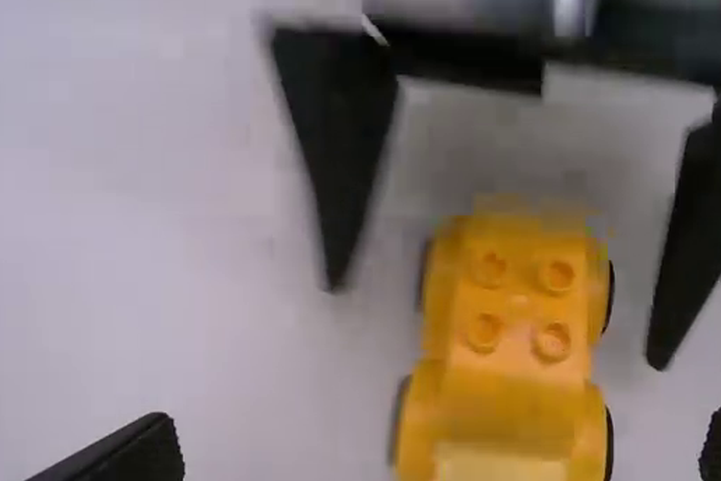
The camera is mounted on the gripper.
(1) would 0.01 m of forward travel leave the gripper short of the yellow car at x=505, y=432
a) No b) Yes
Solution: b) Yes
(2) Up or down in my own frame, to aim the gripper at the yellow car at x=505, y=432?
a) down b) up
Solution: a) down
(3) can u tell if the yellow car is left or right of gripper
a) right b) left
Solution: a) right
